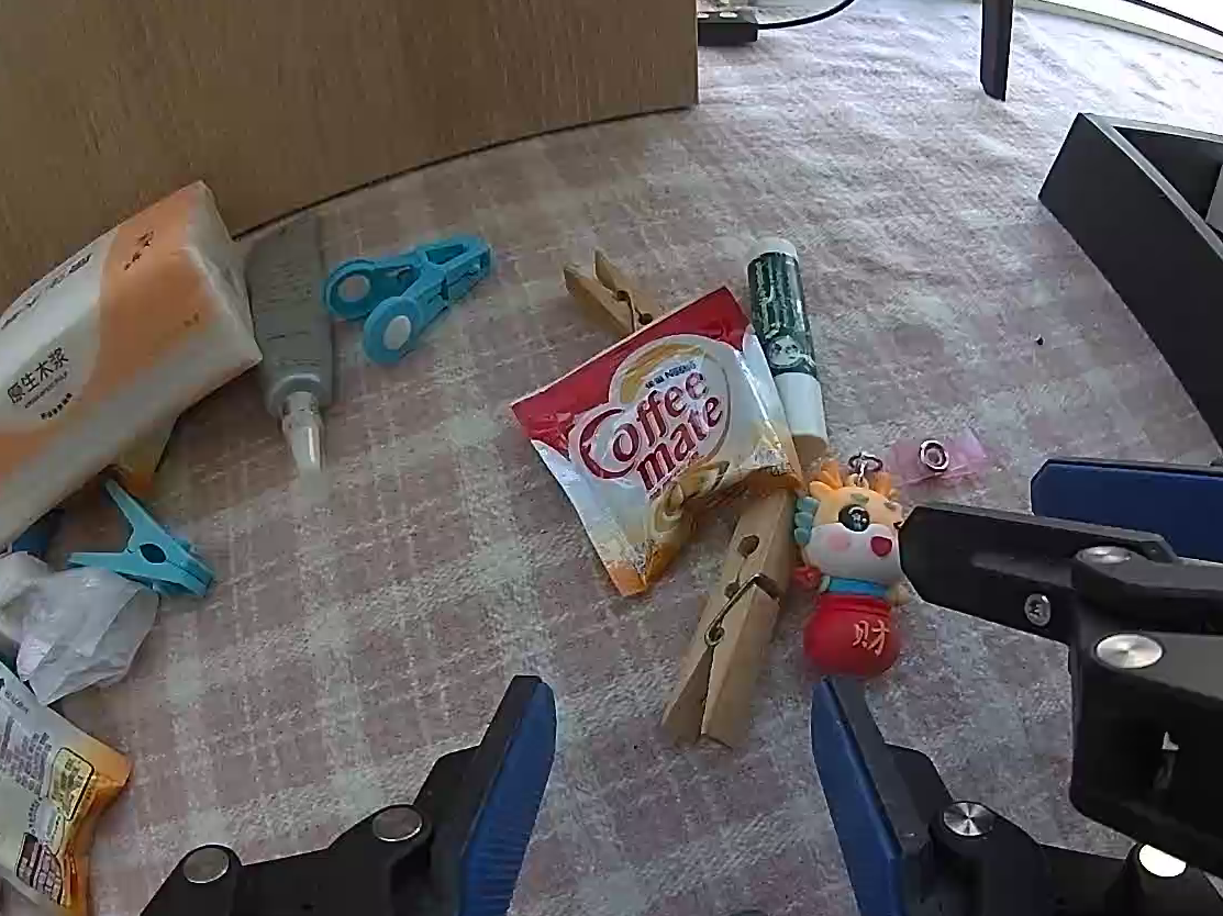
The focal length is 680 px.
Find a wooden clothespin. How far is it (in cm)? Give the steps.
Position in the image: (719, 669)
Edge pixels: (703, 607), (773, 627)
Size in the image = sqrt((773 - 703)^2 + (627 - 607)^2) = 73 px
Actual size: about 1.5 cm
Distance from the camera = focal length * actual size / size in the image = 680 * 1.5 / 73 = 14.0 cm
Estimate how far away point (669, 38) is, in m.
0.212
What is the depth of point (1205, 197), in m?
0.240
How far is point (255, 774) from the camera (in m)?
0.128
